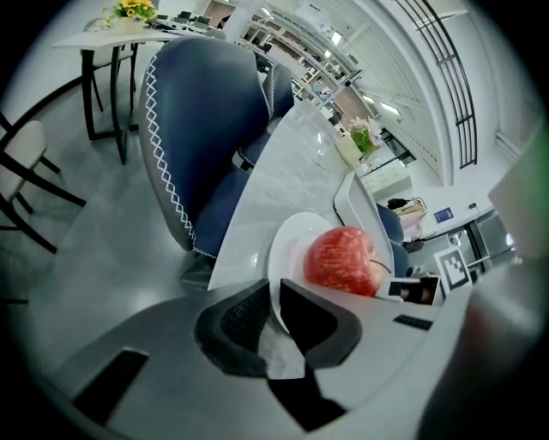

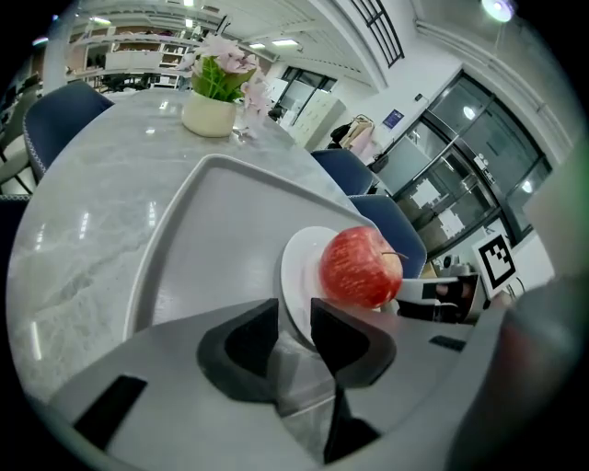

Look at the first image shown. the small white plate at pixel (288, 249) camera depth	127 mm.
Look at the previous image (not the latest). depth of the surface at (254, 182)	144 mm.
